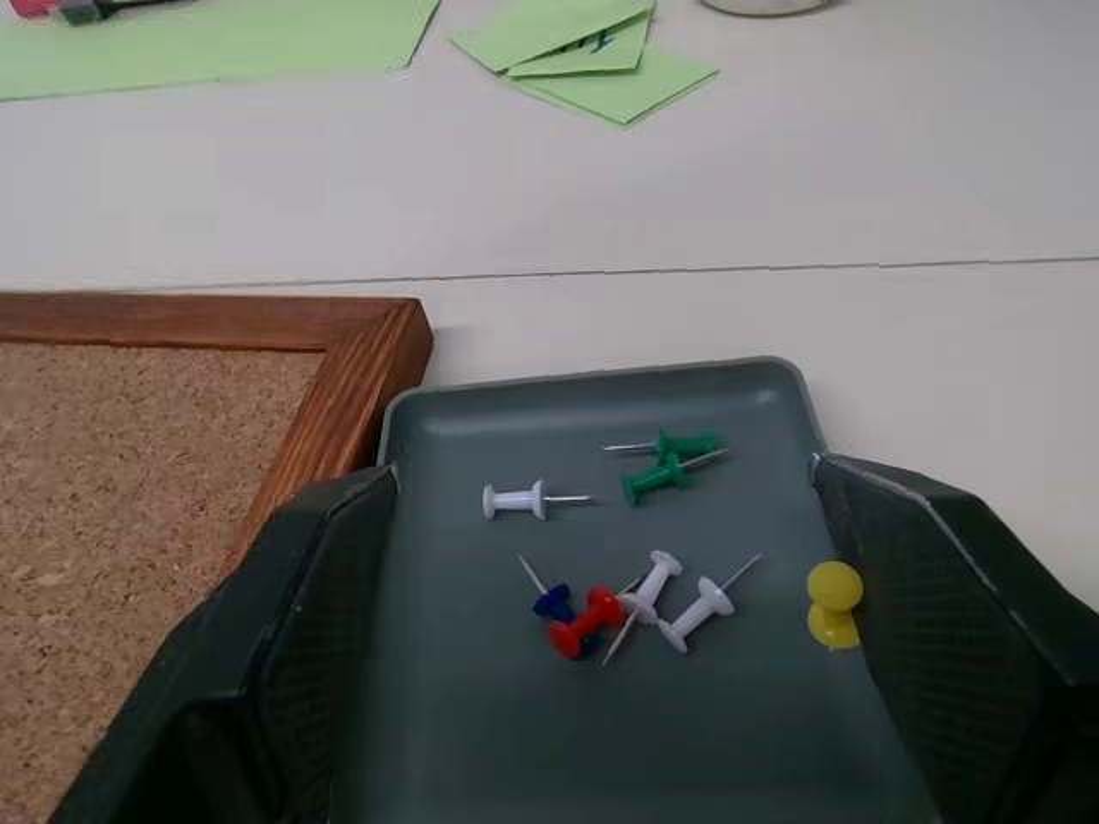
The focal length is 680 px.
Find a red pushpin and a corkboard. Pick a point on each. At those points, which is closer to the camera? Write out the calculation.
Red pushpin: at (605, 610), depth: about 14.0 cm
Corkboard: at (146, 459), depth: about 16.1 cm
Compare the depths: 14.0 < 16.1
Closer: red pushpin
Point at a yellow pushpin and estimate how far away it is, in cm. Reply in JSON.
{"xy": [833, 584], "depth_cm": 8.9}
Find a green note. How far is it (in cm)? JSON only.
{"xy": [612, 50], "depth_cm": 29.5}
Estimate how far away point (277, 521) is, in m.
0.07
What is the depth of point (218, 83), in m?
0.32
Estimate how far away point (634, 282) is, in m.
0.21
